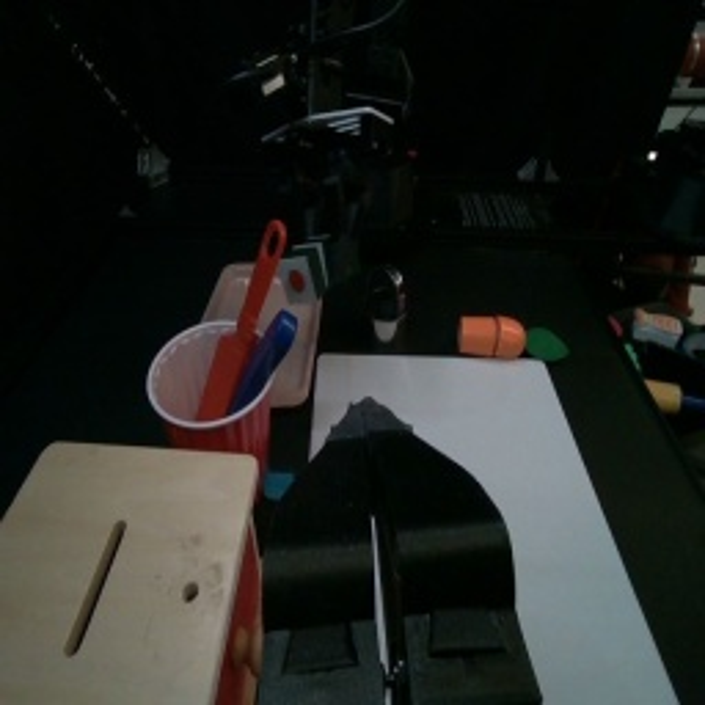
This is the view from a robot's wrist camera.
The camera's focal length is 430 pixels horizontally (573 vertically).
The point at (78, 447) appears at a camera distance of 266 mm.
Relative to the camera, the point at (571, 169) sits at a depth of 748 mm.
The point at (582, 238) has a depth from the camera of 628 mm.
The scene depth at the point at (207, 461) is 262 mm.
